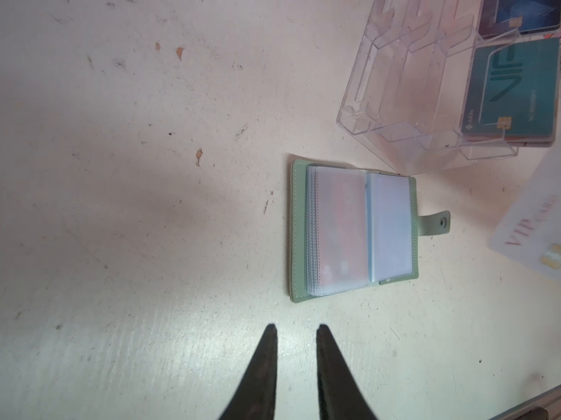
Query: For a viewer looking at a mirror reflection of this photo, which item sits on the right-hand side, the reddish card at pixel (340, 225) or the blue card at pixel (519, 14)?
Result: the reddish card
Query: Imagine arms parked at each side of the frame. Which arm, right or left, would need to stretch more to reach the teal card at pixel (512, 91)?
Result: left
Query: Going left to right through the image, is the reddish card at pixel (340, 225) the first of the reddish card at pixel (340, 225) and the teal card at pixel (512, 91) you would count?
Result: yes
